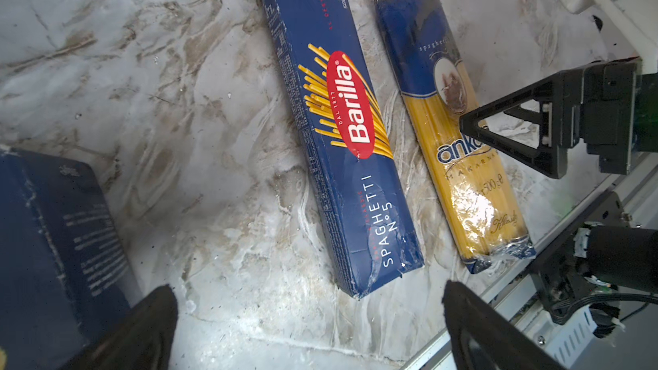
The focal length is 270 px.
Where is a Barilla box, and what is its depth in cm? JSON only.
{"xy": [373, 245], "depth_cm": 20.6}
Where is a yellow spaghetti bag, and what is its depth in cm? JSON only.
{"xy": [474, 190], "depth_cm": 26.7}
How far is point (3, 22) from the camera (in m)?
0.179
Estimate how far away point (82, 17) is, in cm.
19.4
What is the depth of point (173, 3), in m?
0.217
